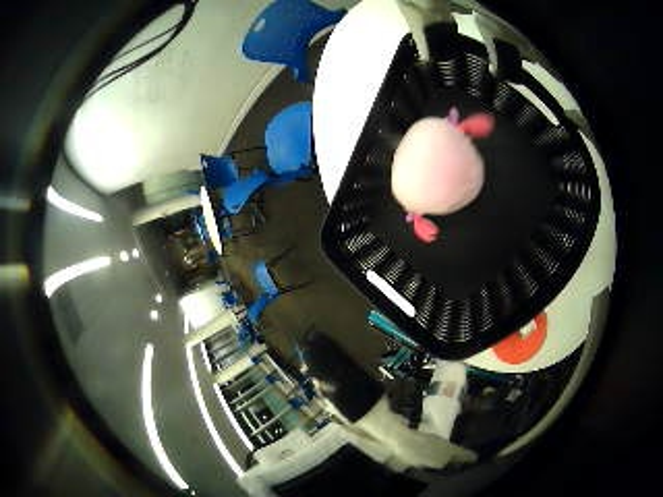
Looking at this photo, what's the depth of pixel [330, 319] in meters?
Answer:
1.970 metres.
Looking at this photo, what's the depth of pixel [284, 338] in meters?
Answer:
3.520 metres.
Looking at this photo, what's the depth of pixel [286, 154] in meters?
Answer:
0.860 metres.
Looking at this photo, what's the depth of pixel [280, 164] in meters?
Answer:
0.919 metres.
Looking at this photo, what's the depth of pixel [320, 129] in meters?
Answer:
0.308 metres.
